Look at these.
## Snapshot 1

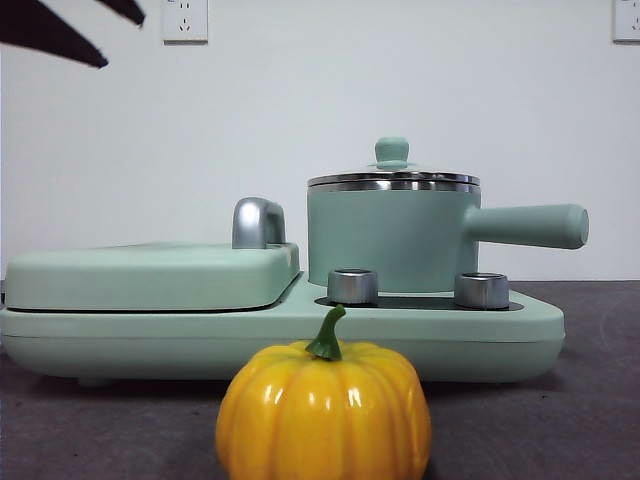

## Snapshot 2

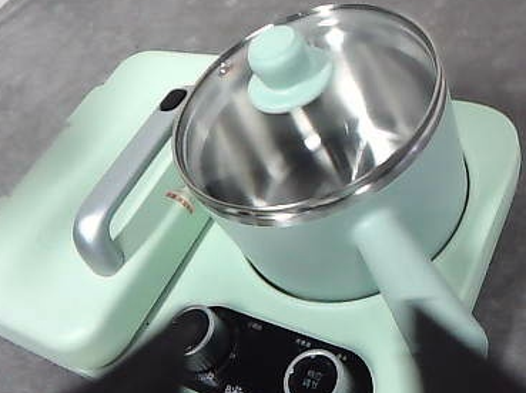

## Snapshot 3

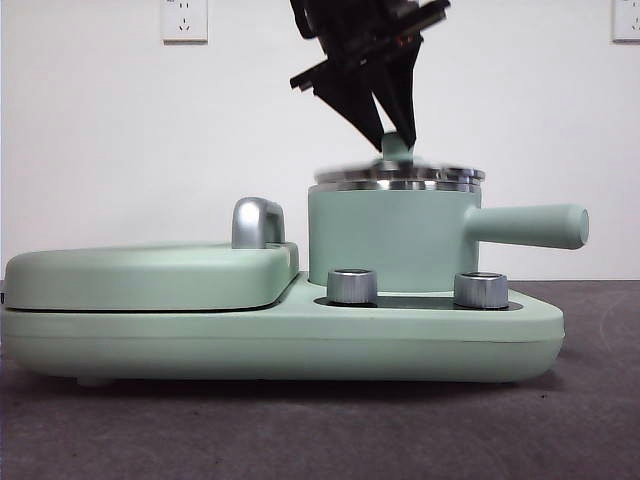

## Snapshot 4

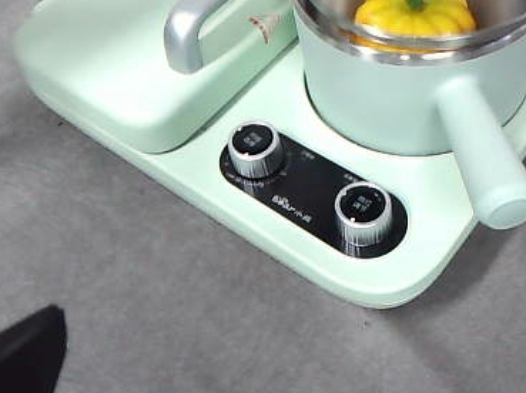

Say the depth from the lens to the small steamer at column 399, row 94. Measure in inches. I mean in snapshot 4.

14.3

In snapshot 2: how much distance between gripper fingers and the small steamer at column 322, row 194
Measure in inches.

7.4

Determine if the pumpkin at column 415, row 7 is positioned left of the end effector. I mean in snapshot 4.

No.

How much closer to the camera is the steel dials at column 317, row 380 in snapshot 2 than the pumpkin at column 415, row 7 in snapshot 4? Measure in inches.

3.5

